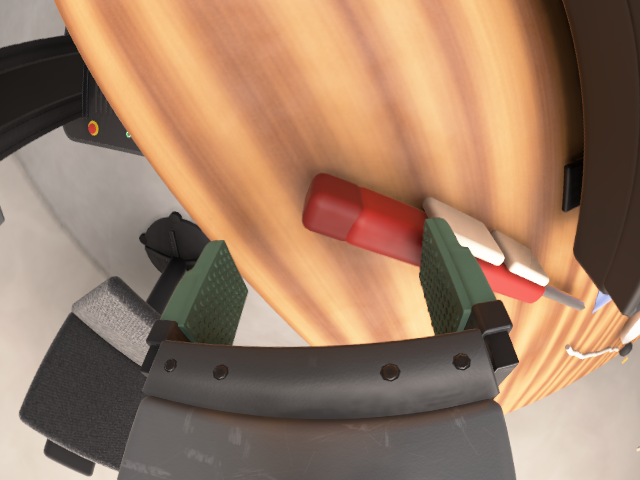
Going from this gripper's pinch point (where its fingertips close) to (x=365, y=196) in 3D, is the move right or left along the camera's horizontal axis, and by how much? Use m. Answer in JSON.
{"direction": "right", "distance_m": 0.019}

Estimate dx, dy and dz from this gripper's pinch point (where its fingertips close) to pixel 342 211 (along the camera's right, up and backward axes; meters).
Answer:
(0.007, 0.022, 0.014)

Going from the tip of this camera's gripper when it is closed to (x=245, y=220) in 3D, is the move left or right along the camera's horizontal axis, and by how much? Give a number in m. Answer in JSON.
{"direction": "left", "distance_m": 0.049}

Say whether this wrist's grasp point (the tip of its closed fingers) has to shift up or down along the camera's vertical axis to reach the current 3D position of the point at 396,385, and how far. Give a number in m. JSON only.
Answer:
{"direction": "down", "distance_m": 0.023}

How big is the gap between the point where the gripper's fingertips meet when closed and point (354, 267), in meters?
0.055

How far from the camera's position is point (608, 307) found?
228 mm

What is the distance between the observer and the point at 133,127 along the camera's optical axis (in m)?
0.122

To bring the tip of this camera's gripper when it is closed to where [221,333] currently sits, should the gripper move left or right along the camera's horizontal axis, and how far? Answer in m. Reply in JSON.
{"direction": "left", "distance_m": 0.048}

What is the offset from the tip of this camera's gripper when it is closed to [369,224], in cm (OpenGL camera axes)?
(1.9, 1.7, 1.2)

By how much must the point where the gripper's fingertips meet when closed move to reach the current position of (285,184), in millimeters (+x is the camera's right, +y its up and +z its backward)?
(-22, 40, -14)

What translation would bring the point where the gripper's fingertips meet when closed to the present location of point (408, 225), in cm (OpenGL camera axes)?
(4.0, 1.7, 0.7)

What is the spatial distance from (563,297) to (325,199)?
0.780 feet

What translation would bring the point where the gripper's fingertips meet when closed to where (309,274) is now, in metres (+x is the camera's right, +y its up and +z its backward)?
(-0.010, -0.014, -0.056)

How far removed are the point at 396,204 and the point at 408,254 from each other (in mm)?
27

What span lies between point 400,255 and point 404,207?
2.7 centimetres

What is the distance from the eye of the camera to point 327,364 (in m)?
0.061

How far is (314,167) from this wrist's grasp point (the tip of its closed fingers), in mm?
49

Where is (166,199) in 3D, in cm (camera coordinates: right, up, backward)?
(-64.7, 17.1, -99.7)

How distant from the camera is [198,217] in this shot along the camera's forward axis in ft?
0.527

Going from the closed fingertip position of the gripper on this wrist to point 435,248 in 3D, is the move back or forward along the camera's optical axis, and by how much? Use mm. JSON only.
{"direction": "back", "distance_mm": 31}
